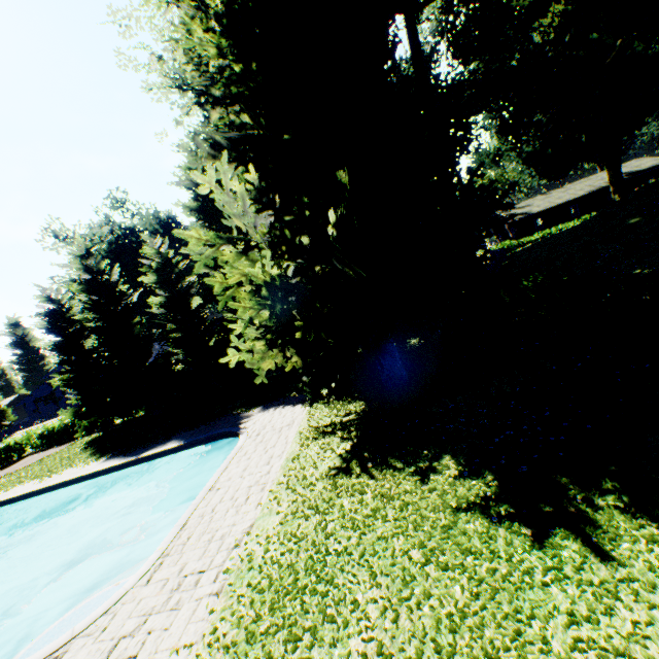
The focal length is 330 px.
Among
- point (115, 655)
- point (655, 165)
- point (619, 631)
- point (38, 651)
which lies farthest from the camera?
point (655, 165)

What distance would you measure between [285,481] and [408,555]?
4544 millimetres

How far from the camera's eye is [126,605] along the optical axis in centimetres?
664

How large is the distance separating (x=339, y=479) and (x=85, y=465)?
58.2 ft

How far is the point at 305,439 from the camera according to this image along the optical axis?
1118 cm

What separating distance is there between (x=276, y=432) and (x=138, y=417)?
2080cm

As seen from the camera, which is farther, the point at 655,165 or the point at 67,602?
the point at 655,165

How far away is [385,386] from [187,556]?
8.28 metres

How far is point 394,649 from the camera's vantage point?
13.7 feet

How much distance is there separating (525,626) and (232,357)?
30.7 feet

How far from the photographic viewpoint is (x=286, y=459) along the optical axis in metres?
10.4

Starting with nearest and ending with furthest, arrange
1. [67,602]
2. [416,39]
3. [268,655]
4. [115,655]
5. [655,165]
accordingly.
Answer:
1. [268,655]
2. [115,655]
3. [416,39]
4. [67,602]
5. [655,165]

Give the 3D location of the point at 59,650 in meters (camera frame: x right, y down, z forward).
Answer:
(-5.05, 5.99, 6.15)

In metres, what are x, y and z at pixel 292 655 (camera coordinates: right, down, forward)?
(-0.50, 4.50, 4.55)

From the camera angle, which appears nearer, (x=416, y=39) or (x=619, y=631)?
(x=619, y=631)

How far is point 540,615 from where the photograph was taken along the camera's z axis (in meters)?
3.91

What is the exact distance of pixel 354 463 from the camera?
342 inches

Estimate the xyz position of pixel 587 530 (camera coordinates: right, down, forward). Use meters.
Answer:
(3.68, 2.87, 4.70)

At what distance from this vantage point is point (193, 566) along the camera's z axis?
7.06 meters

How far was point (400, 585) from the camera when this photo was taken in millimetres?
4977

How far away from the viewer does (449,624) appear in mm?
4223

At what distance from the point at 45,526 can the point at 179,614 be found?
18.2 meters

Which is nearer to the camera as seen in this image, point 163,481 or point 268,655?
point 268,655
